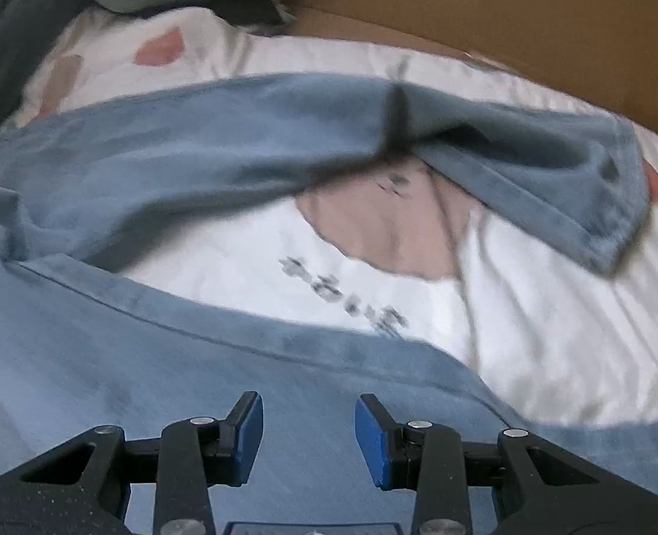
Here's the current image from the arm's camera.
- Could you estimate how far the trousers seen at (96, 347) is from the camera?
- about 276 mm
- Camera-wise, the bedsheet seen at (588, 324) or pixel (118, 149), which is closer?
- the bedsheet seen at (588, 324)
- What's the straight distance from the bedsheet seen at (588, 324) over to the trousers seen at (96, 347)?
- about 338 mm
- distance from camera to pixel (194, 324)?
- about 283 mm
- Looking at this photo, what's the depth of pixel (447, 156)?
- about 340 mm
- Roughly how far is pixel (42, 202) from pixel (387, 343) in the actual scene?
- about 372 mm
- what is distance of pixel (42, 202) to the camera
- about 383 mm
